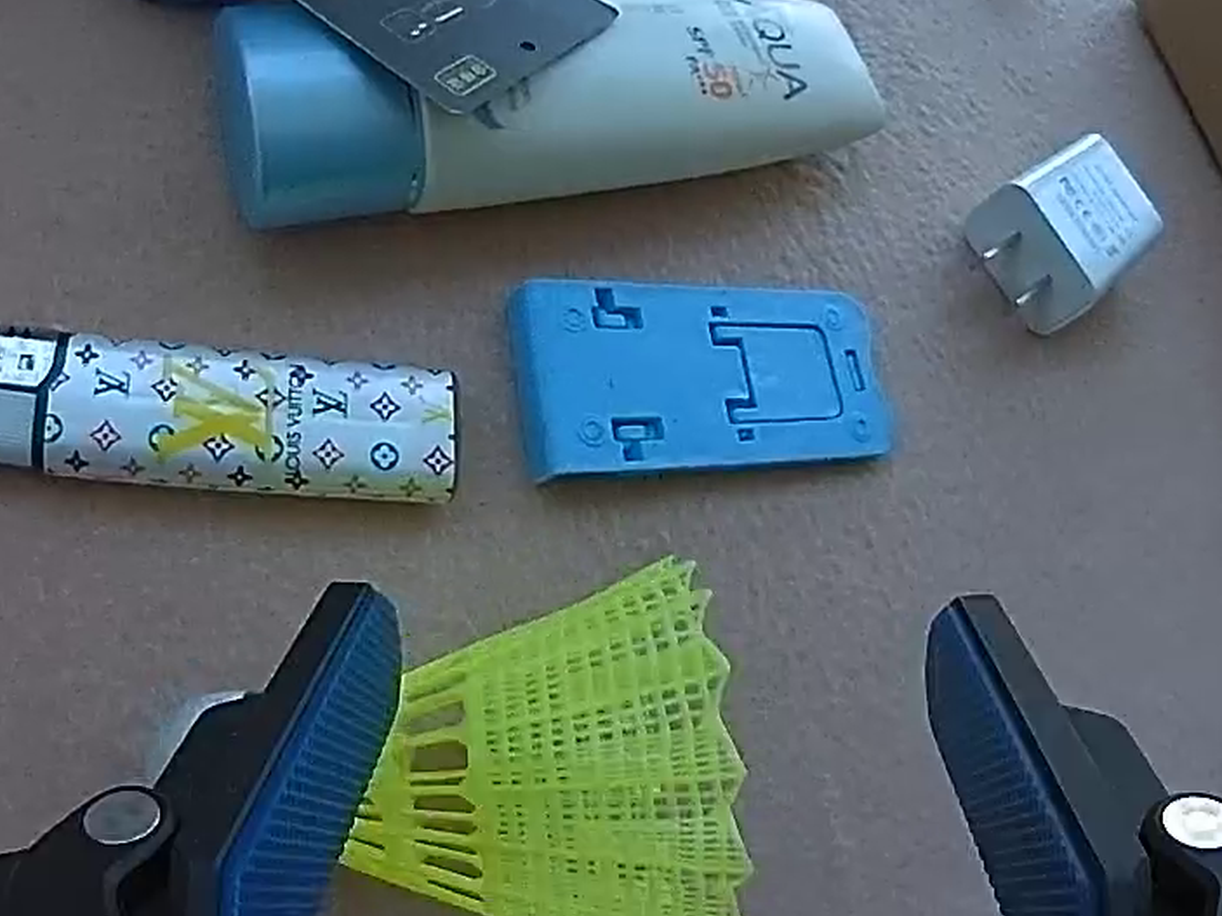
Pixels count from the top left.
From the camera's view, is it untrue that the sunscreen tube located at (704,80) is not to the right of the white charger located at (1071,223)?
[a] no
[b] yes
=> [a]
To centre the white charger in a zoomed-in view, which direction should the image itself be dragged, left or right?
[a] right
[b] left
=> [b]
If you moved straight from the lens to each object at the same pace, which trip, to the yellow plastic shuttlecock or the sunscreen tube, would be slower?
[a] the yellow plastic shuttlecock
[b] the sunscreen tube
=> [b]
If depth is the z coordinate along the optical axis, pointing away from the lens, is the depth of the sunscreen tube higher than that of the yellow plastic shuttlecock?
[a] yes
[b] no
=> [a]
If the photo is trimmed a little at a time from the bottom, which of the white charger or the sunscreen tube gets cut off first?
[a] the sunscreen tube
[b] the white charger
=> [b]
